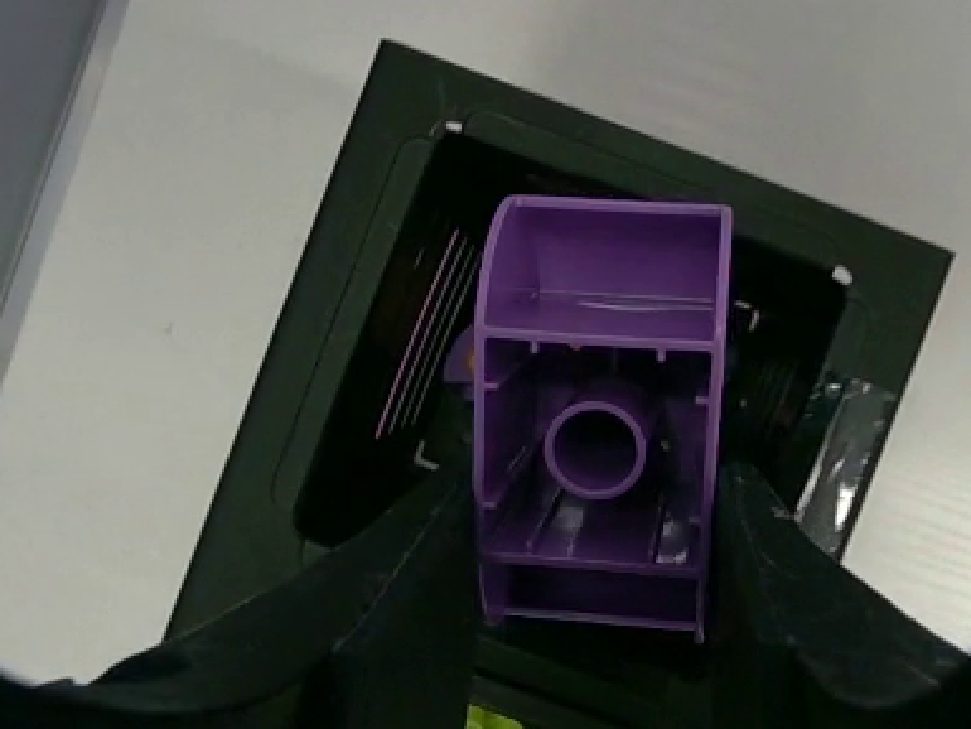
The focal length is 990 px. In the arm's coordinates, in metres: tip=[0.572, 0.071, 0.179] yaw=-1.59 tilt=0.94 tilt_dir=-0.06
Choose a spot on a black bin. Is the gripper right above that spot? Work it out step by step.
Black bin: at (659, 167)
Spot straight below the gripper: (586, 483)
Offset right in the picture ≈ 0.012 m
Offset up in the picture ≈ 0.053 m
Picture right, in the arm's axes = (cos(yaw), sin(yaw)) = (cos(-1.59), sin(-1.59)) = (-0.019, -1.000)
Picture up, in the arm's axes = (-sin(yaw), cos(yaw)) = (1.000, -0.019)
Move = offset right × picture right + offset up × picture up = 0.012 × (-0.019, -1.000) + 0.053 × (1.000, -0.019) = (0.053, -0.013) m
Target = tip + move = (0.572, 0.071) + (0.053, -0.013) = (0.625, 0.058) m
Length of the move = √(0.053² + (-0.013)²) = 0.055 m
Lined up (within 0.02 m)? 0.055 ≥ 0.02, so no
